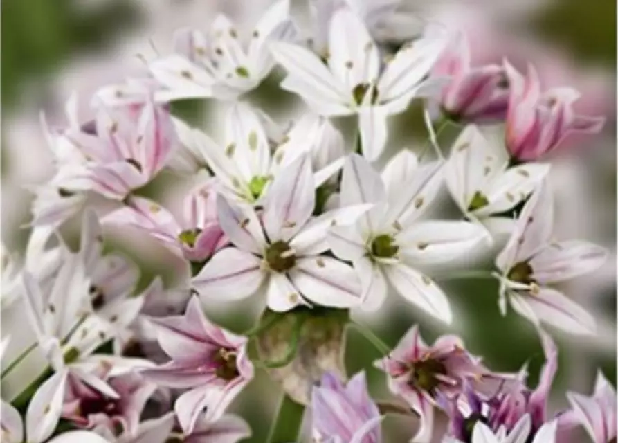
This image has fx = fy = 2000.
From where this photo was taken, how far away is the white flower at (257, 154)? In cm, please. Reply in plain English.
=> I'd estimate 19.7 centimeters.
What would you say the width of the pink flower at (200, 364) is? In cm, please. Reply in plain English.
=> About 1.1 centimeters, judging by the image.
How far does the camera sit from the allium flower at (282, 249)? In cm, please. Reply in plain English.
=> Depth: 18.8 centimeters.
The allium flower at (282, 249), length end to end? In cm, please. Reply in plain English.
=> Best guess, 1.7 centimeters.
